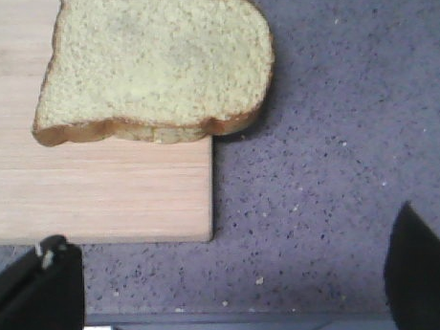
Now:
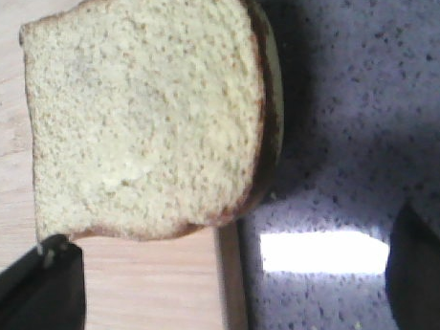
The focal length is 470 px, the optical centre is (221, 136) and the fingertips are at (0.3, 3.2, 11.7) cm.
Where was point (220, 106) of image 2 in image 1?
[244, 61]
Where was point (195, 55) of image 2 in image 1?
[230, 35]
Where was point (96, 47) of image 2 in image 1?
[144, 14]
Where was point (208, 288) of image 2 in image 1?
[199, 176]
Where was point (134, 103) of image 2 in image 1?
[175, 49]
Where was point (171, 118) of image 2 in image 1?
[206, 61]
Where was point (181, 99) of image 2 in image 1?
[215, 53]
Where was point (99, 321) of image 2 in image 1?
[70, 210]
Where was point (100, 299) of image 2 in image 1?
[77, 192]
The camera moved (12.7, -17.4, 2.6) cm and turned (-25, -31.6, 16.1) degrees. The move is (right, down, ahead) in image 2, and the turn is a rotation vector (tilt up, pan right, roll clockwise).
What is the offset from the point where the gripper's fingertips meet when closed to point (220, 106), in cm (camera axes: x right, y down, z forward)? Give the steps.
In image 1: (244, 61)
Lens distortion: small
With the camera's turn undone = (244, 61) rotated by (25, 31.6, -16.1) degrees = (511, -286)
Parallax in y = -286 - 106 = -392 px
Pixels from centre = -286 - 136 = -422 px
Depth = (focal length * move down - pixels from centre * move ahead) / parallax = (470 * (-17.4) - (-422) * 2.6) / (-392) = (-8178 - (-1097.2)) / (-392) = -7080.8 / (-392) = 18.1 cm
Right of the camera = (x - centre x) * depth / focal length = (220 - 221) * 18.1 / 470 = 0.0 cm
Down from the camera = (y - centre y) * depth / focal length = (106 - 136) * 18.1 / 470 = -1.2 cm
From the fingertips = (right, down, depth) - fingertips = (0.0, -1.2, 18.1) - (0.3, 3.2, 11.7) = (-0.3, -4.4, 6.4) cm
Would the fingertips close on that exact spot? no
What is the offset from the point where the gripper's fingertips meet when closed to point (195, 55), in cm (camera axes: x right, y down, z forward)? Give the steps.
In image 1: (230, 35)
Lens distortion: small
With the camera's turn undone = (230, 35) rotated by (25, 31.6, -16.1) degrees = (481, -317)
Parallax in y = -317 - 55 = -372 px
Pixels from centre = -317 - 136 = -453 px
Depth = (focal length * move down - pixels from centre * move ahead) / parallax = (470 * (-17.4) - (-453) * 2.6) / (-372) = (-8178 - (-1177.8)) / (-372) = -7000.2 / (-372) = 18.8 cm
Right of the camera = (x - centre x) * depth / focal length = (195 - 221) * 18.8 / 470 = -1.0 cm
Down from the camera = (y - centre y) * depth / focal length = (55 - 136) * 18.8 / 470 = -3.2 cm
From the fingertips = (right, down, depth) - fingertips = (-1.0, -3.2, 18.8) - (0.3, 3.2, 11.7) = (-1.3, -6.4, 7.1) cm
Would the fingertips close on that exact spot? no
